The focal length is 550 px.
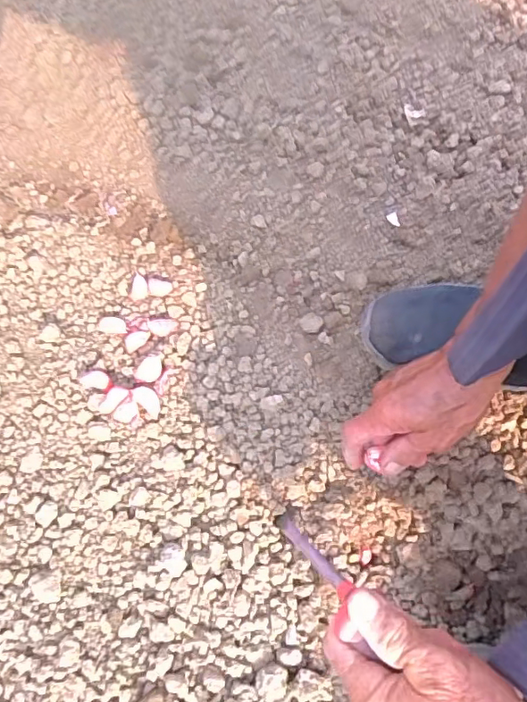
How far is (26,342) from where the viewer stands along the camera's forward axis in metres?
0.566

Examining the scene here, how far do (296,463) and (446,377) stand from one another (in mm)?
171

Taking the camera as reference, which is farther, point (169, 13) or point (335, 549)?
point (169, 13)

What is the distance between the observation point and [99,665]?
0.462 metres

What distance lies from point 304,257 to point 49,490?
0.348 m

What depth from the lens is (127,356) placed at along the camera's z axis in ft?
1.843

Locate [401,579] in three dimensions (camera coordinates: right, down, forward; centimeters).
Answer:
(12.5, 20.6, 49.3)

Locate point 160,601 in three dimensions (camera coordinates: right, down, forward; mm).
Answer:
(-91, 221, 483)

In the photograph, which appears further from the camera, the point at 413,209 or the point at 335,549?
the point at 413,209

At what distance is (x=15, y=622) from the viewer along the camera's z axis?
474 mm

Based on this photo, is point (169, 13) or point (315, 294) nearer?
point (315, 294)

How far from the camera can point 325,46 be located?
69.5cm

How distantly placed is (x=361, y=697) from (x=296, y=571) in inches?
7.86

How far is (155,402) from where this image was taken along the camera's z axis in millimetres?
536

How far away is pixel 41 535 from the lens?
1.642 ft

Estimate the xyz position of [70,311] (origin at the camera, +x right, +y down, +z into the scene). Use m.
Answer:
(-0.207, -0.043, 0.584)

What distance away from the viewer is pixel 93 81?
0.672 m

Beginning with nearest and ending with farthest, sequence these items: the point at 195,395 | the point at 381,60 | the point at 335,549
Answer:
the point at 335,549 < the point at 195,395 < the point at 381,60

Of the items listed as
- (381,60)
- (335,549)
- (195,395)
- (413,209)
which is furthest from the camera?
(381,60)

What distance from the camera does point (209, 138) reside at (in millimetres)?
647

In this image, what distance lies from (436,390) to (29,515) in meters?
0.381

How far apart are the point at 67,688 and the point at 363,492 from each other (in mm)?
301

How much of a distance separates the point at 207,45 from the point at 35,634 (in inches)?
27.03
